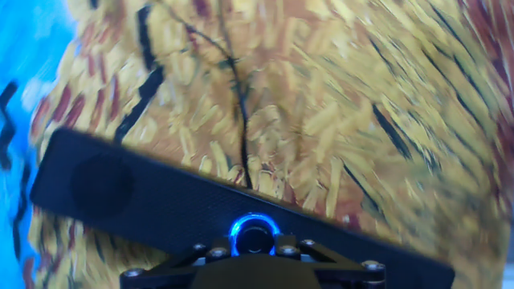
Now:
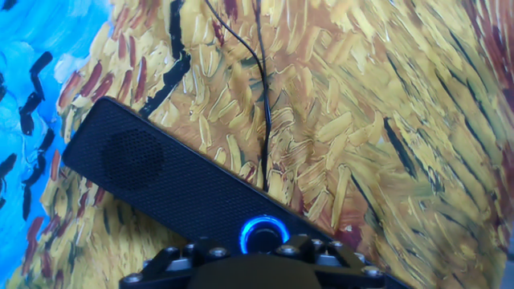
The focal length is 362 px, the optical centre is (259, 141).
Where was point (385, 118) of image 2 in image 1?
[374, 103]
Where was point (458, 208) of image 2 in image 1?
[457, 183]
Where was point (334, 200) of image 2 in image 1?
[328, 192]
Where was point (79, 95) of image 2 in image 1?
[51, 121]
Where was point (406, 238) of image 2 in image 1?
[408, 220]
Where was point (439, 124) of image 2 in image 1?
[430, 101]
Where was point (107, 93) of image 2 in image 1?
[80, 116]
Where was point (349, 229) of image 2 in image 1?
[347, 219]
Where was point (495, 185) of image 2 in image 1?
[492, 156]
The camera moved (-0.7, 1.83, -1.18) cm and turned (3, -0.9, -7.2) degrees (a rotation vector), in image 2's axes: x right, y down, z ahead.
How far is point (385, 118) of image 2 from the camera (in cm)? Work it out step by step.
Match in image 1: (374, 103)
Lens distortion: small
With the camera's turn undone = (374, 103) rotated by (-3, 0.9, 7.2) degrees = (383, 137)
Shift in y = 137 − 118 = 19 px
Pixels from centre = 137 − 141 = -4 px
Depth = (focal length × move down − pixels from centre × move ahead) / shift = (362 × 1.83 − (-4) × (-1.18)) / 19 = (662.46 − 4.72) / 19 = 657.74 / 19 = 34.6 cm
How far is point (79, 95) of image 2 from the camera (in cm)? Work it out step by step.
Match in image 1: (51, 121)
Lens distortion: small
With the camera's turn undone = (51, 121) rotated by (-3, 0.9, 7.2) degrees = (62, 115)
Shift in y = 115 − 95 = 20 px
Pixels from centre = 115 − 141 = -26 px
Depth = (focal length × move down − pixels from centre × move ahead) / shift = (362 × 1.83 − (-26) × (-1.18)) / 20 = (662.46 − 30.68) / 20 = 631.78 / 20 = 31.6 cm
